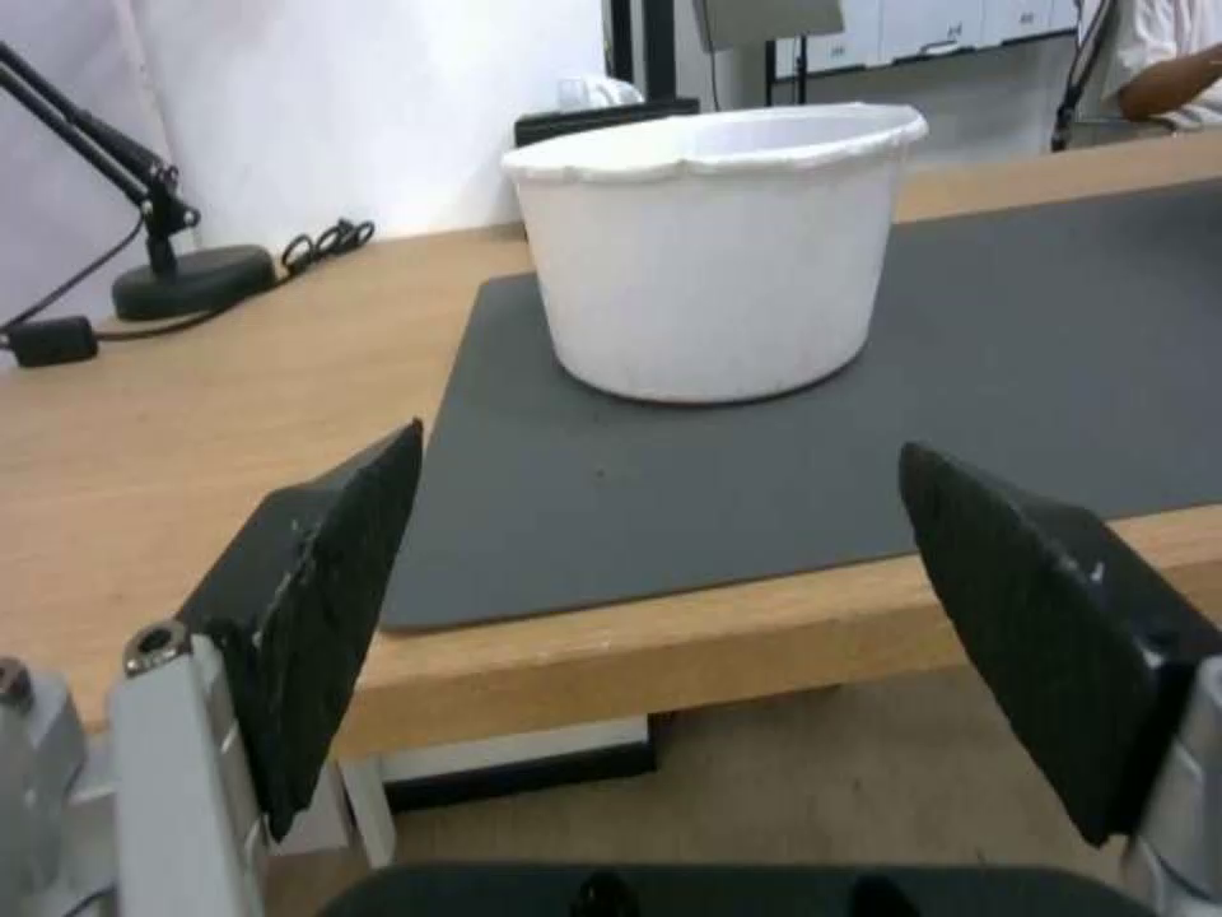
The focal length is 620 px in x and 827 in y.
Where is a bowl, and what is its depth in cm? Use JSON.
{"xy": [713, 256], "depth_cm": 28.9}
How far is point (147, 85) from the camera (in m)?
0.714
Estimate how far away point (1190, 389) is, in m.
0.298
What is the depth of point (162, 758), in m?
0.065
